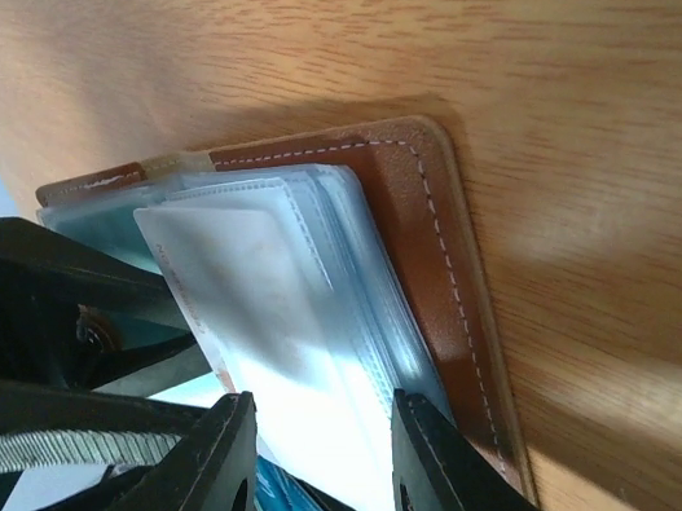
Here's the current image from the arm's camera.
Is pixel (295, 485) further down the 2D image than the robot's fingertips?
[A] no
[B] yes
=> [B] yes
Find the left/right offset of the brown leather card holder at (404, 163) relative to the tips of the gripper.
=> Right 11 millimetres
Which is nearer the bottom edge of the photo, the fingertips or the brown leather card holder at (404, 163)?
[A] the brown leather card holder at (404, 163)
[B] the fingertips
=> [B] the fingertips
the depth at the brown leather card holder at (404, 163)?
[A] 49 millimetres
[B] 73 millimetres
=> [B] 73 millimetres
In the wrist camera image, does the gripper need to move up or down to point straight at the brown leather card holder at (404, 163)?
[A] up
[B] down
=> [A] up
